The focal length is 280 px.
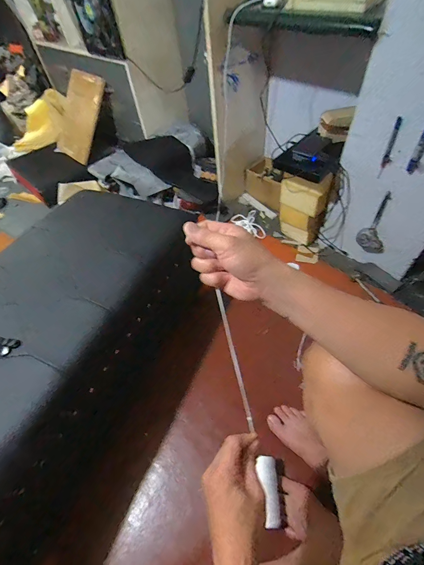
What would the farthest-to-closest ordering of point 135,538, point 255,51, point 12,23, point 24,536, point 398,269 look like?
point 12,23 > point 398,269 > point 255,51 > point 135,538 > point 24,536

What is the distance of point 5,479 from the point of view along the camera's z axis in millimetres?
555

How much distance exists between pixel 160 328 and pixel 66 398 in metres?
0.289

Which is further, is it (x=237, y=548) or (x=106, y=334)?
(x=106, y=334)

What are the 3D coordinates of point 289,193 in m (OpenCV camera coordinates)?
(0.278, -0.319, 1.001)

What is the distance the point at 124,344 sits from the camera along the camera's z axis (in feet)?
2.581

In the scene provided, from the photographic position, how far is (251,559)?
30.6cm

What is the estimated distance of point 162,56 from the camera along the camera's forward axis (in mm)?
1169

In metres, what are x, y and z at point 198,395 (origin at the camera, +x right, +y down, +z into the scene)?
(-0.039, 0.324, 0.797)

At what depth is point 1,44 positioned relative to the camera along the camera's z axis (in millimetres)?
1844

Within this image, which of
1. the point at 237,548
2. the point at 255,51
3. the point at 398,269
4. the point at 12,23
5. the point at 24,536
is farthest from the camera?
the point at 12,23

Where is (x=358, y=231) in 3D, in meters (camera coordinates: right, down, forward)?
(0.518, -0.179, 0.982)

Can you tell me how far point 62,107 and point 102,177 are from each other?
0.719 meters

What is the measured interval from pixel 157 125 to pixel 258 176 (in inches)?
22.74

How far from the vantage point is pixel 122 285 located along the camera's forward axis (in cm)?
78.3

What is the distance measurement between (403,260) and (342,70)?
656mm

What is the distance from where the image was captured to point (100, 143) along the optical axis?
5.429 ft

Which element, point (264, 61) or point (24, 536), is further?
point (264, 61)

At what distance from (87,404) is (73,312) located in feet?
0.794

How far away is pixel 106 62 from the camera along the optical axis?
4.154 ft

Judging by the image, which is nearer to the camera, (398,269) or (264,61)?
(264,61)

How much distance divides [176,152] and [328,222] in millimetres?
840

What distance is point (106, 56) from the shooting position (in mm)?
1234
